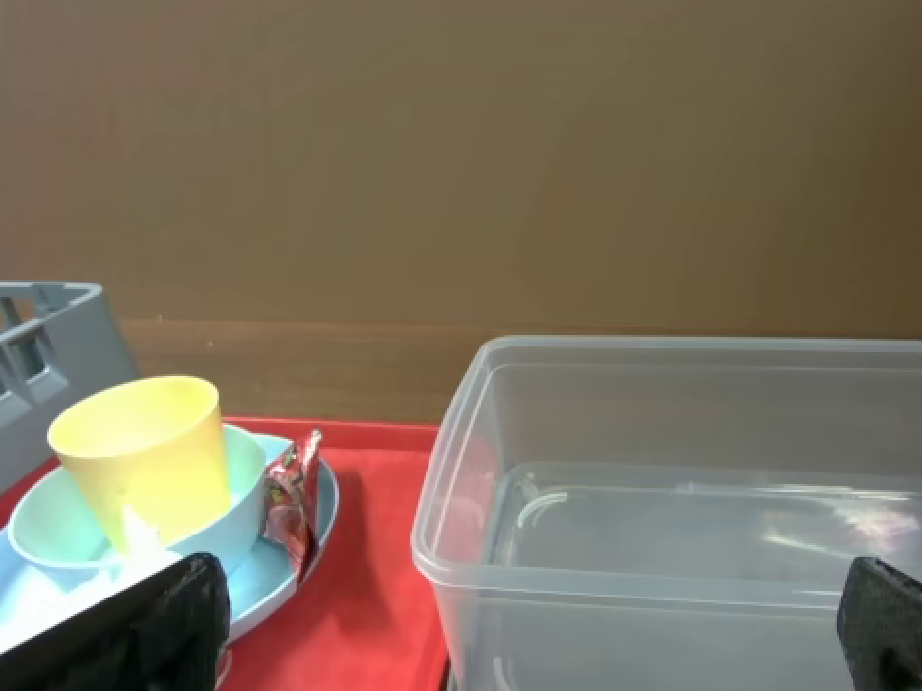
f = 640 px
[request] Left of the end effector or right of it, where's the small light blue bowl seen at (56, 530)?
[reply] left
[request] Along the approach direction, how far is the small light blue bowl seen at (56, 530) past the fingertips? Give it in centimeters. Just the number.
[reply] 17.8
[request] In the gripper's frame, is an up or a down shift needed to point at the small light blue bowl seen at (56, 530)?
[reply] down
